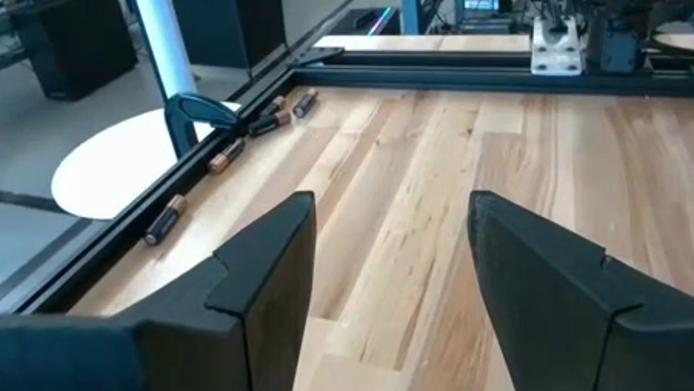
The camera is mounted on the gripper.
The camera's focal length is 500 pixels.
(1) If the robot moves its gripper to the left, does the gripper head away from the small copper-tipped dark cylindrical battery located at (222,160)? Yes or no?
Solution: no
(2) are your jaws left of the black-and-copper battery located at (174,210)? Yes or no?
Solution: no
